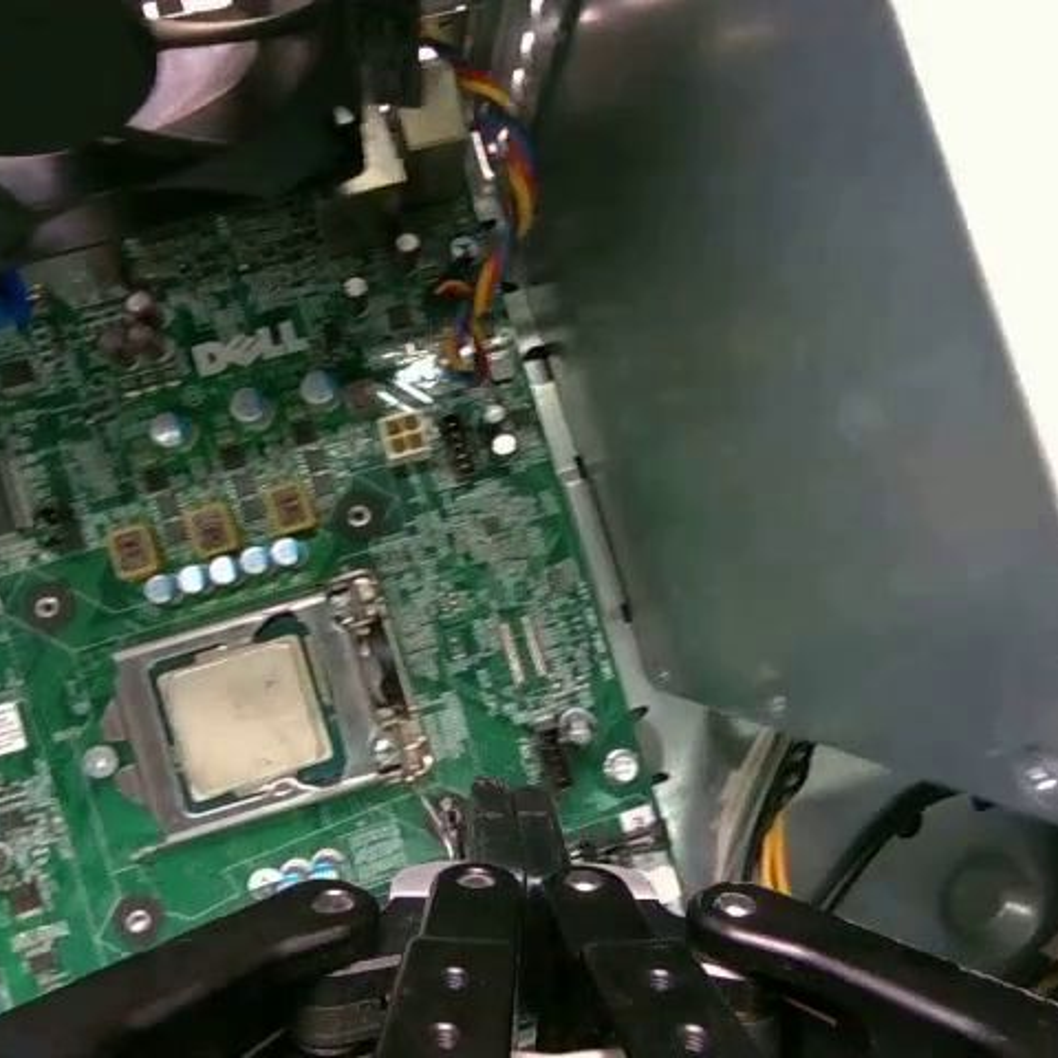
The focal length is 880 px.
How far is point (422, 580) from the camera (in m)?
0.214
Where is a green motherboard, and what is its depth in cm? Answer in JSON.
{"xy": [34, 439], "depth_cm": 20.7}
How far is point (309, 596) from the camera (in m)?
0.206
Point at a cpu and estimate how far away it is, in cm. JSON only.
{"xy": [241, 721], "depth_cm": 20.1}
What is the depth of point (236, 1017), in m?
0.088
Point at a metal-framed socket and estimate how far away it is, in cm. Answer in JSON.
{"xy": [378, 675], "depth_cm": 21.0}
